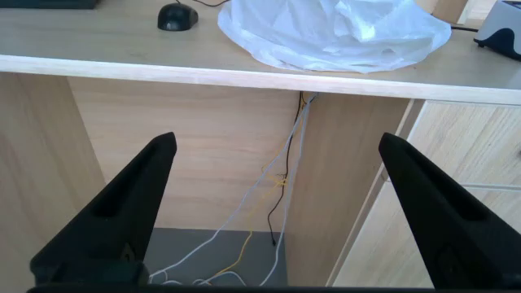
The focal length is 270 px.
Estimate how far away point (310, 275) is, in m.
0.765
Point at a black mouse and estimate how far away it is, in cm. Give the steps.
Position in the image: (177, 17)
Edges: (158, 17), (198, 17)
Size in the image = 198 - 158 = 40 px
True size ≈ 6.6 cm
Distance = focal length × true size / size in the image = 270 × 6.6 / 40 = 44.5 cm
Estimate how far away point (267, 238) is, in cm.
117.1
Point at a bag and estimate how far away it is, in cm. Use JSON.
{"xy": [362, 36], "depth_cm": 24.2}
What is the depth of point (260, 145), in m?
0.931
